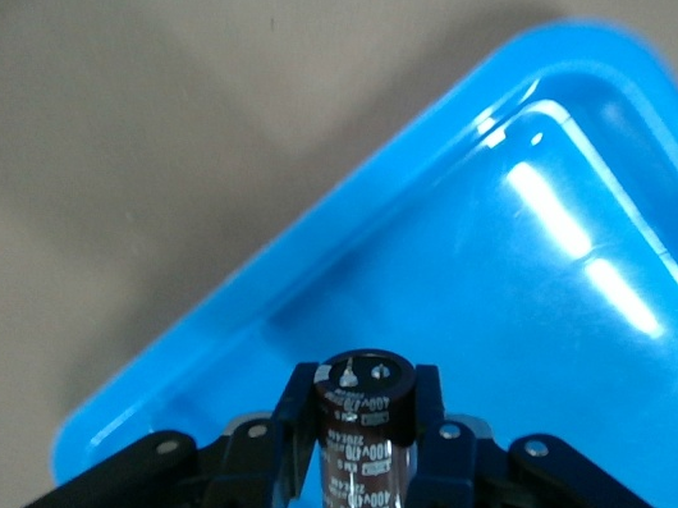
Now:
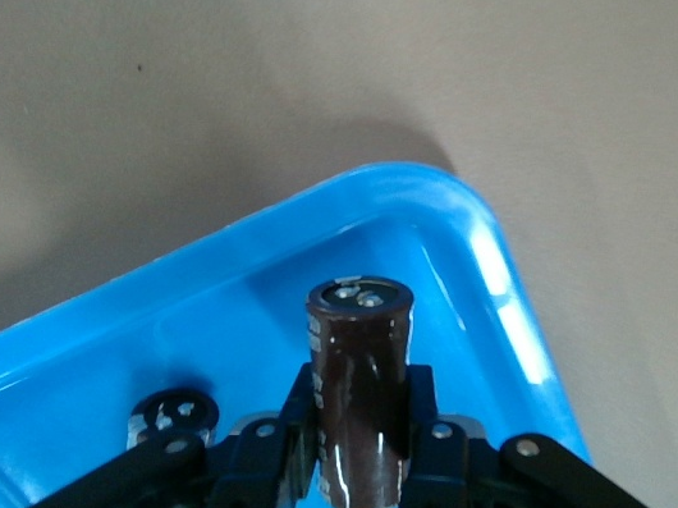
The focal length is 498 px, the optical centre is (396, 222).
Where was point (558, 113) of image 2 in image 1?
out of view
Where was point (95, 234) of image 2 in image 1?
[263, 196]
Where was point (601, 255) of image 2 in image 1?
out of view
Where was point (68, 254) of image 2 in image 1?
[243, 220]
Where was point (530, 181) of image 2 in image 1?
[670, 34]
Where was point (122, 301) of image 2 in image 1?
[314, 234]
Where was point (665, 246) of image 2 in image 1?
out of view
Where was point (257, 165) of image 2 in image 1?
[396, 90]
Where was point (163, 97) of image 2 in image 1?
[297, 47]
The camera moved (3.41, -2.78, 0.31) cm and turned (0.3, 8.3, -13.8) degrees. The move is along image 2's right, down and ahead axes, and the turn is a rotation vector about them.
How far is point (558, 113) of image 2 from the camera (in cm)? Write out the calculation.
Match in image 1: out of view, so can't triangulate
Depth ≈ 17.5 cm
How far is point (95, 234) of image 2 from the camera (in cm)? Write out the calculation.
Match in image 1: (263, 196)
Lens distortion: small
With the camera's turn undone = (263, 196) rotated by (-0.3, -8.3, 13.8) degrees = (193, 156)
Shift in x = 193 − 95 = 98 px
Pixels from centre = 193 − 396 = -203 px
Depth = (focal length × move right − pixels from centre × move ahead) ÷ shift = (498 × 3.41 − (-203) × 0.31) ÷ 98 = (1698.18 − (-62.93)) ÷ 98 = 1761.11 ÷ 98 = 18.0 cm
